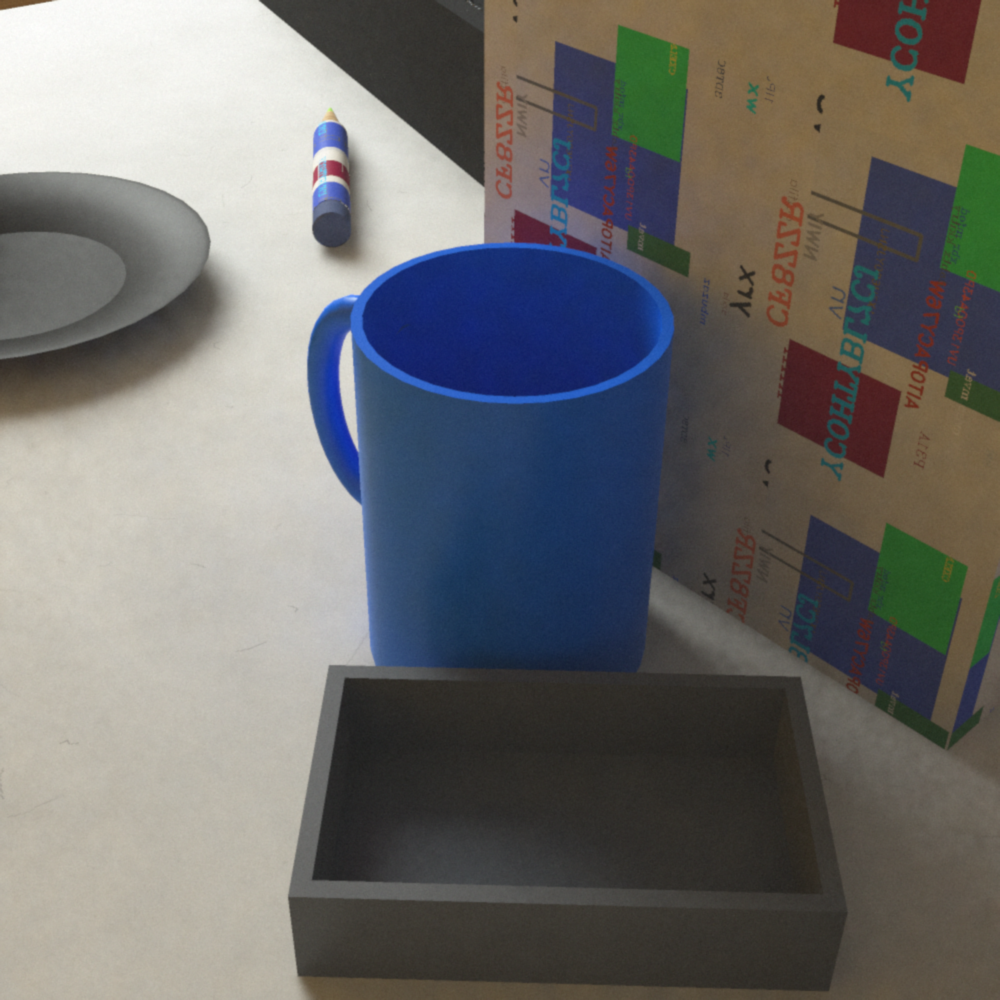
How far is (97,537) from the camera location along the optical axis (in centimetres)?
48.0

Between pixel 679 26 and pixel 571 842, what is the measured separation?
0.211m

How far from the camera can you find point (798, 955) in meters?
0.336

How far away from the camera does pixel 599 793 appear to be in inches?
15.30

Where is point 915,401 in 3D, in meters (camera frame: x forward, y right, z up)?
(0.363, 0.104, 0.025)

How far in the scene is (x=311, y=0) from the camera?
84.0 centimetres

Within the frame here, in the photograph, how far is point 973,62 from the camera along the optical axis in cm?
31.4

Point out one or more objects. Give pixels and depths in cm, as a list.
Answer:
- marker [331, 183]: 66.3 cm

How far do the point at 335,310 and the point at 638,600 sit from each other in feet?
0.394

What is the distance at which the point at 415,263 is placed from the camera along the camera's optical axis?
1.317ft

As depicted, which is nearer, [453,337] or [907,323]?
[907,323]

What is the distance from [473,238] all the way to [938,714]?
1.113 feet

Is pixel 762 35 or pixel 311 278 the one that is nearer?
pixel 762 35

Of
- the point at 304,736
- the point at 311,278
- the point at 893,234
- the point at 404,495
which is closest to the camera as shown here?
the point at 893,234

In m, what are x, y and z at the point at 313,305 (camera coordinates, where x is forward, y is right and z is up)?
(0.607, -0.078, 0.081)

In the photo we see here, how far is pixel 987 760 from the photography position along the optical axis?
40.4 centimetres

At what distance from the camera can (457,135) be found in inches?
28.06

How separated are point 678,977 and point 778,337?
0.544ft
